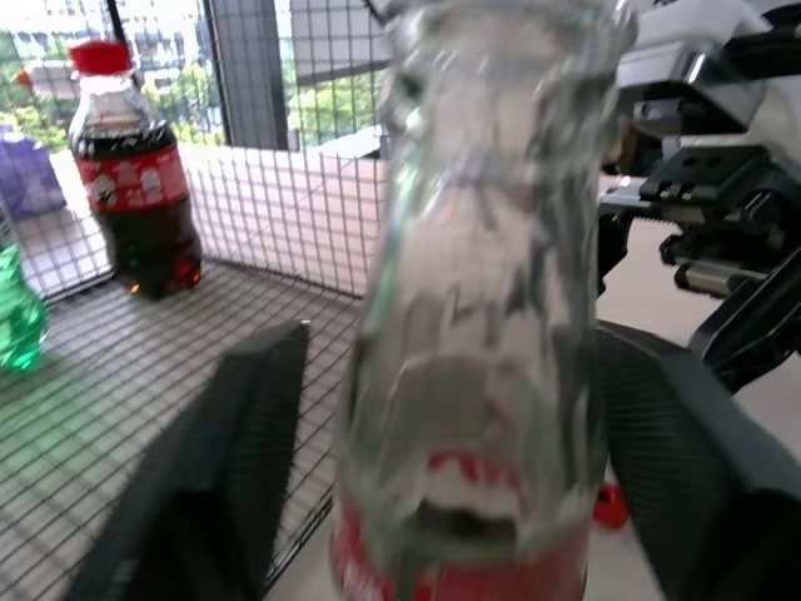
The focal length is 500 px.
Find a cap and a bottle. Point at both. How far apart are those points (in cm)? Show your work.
Cap: at (98, 56), depth ≈ 27.7 cm
Bottle: at (123, 147), depth ≈ 29.5 cm
Gap across the image ≈ 4.6 cm
Depth gap = 29.5 - 27.7 = 1.8 cm
Total distance = √(gap across the image² + depth gap²) = √(4.6² + 1.8²) = 4.9 cm
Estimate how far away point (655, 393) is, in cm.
7.3
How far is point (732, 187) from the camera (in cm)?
14.8
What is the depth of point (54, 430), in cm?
24.0
